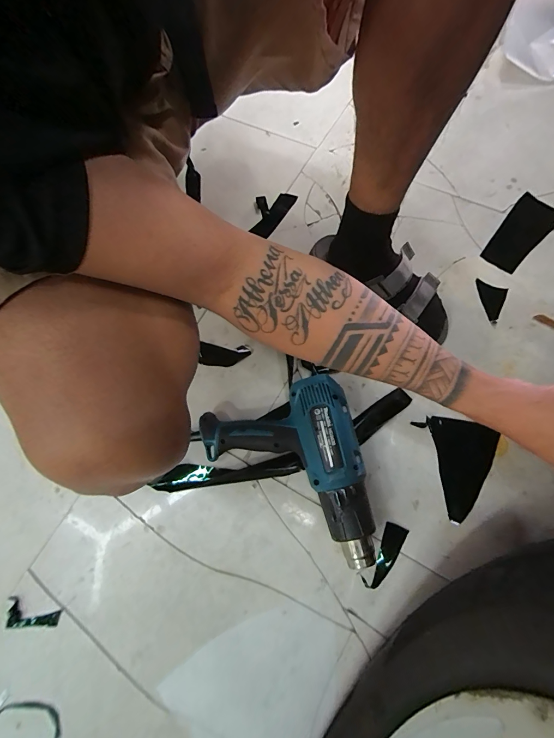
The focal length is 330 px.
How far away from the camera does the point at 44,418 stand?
192 millimetres

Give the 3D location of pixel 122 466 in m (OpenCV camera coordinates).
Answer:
(-0.097, 0.061, 0.205)

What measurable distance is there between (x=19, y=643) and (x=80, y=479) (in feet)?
1.201

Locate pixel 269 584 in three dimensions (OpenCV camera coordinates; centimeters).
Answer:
(-1.0, 27.1, 41.3)

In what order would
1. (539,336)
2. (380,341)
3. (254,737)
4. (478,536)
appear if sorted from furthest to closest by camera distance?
1. (539,336)
2. (478,536)
3. (254,737)
4. (380,341)

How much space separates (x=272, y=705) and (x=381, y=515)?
0.243 m

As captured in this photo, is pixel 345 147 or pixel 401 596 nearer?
pixel 401 596

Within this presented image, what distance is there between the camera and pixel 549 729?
167 mm

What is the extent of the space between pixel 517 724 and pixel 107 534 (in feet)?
1.450

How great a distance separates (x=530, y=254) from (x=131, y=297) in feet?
2.120

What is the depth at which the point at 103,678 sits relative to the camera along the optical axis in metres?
0.383

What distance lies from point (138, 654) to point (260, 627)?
146mm

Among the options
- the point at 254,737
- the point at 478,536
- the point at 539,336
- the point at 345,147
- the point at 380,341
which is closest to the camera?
the point at 380,341

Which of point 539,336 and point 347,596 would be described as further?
point 539,336

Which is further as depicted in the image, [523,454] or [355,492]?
[523,454]

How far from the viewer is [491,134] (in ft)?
2.141

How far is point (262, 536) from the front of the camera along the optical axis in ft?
1.408

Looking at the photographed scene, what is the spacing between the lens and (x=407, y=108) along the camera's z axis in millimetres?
285

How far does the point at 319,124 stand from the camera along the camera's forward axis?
70.5cm

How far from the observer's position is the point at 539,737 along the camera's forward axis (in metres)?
0.171

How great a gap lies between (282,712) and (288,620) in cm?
8.4

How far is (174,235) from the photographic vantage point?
20.6cm

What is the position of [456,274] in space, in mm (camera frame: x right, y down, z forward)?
(303, -159, 552)
